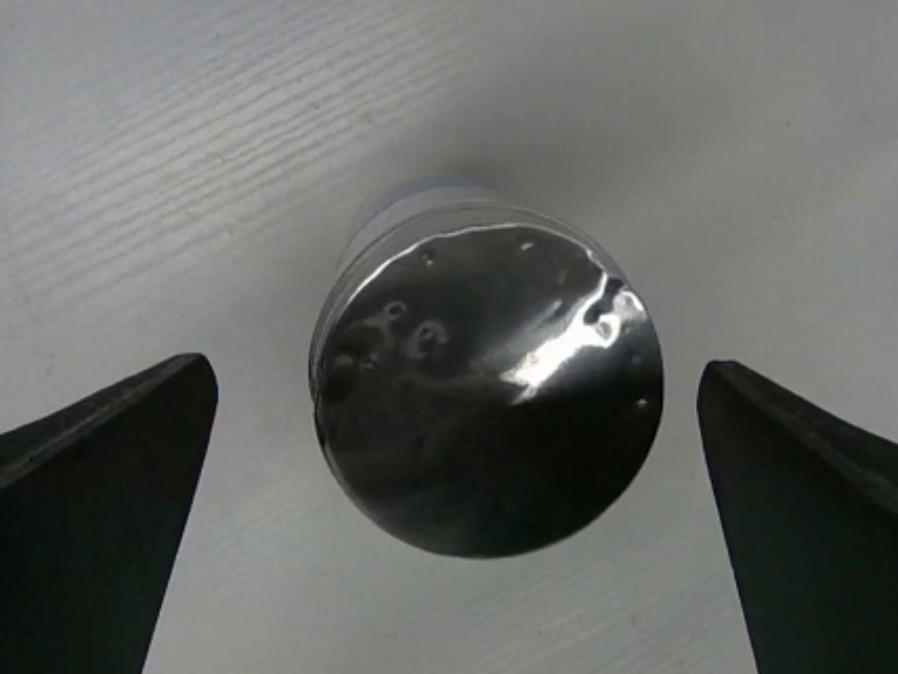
From this photo, how wide is the silver-lidded jar at (487,362)? A rough figure will do.
2 inches wide.
how far away is the silver-lidded jar at (487,362) from the camera in this shot
A rough figure will do.
Its depth is about 5 inches.
